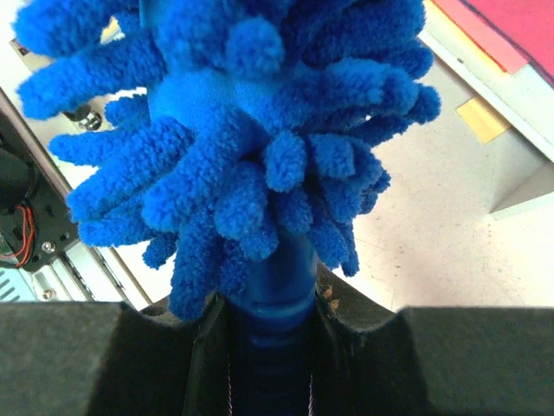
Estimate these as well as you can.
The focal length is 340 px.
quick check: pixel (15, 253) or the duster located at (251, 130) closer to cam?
The duster located at (251, 130) is closer to the camera.
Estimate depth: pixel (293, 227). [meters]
The camera is 0.079 meters from pixel (293, 227).
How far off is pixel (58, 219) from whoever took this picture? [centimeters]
Maybe 36.9 centimeters.
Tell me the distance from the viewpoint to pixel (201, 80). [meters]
Estimated at 0.068 meters.
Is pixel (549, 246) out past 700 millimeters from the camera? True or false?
False
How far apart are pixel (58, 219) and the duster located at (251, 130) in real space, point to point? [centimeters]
Around 37.7 centimeters, point to point.
